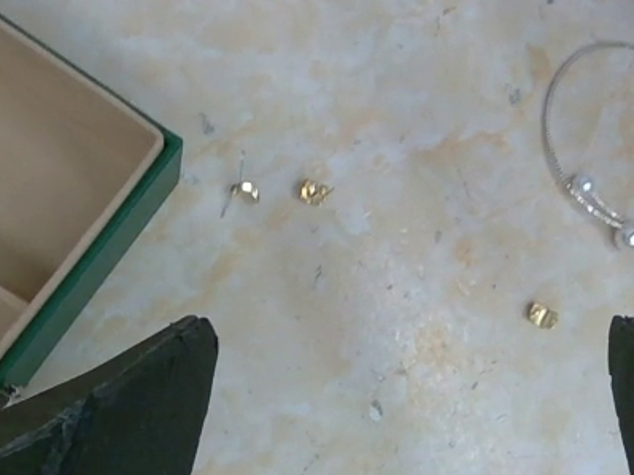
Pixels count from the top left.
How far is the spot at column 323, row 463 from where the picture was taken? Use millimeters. 293 mm
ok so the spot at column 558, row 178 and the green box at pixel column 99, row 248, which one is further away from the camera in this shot The spot at column 558, row 178
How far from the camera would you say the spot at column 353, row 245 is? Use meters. 0.312 m
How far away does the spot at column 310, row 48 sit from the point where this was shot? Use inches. 12.8 in
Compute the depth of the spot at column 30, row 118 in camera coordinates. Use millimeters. 291 mm
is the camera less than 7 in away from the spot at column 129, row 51 No
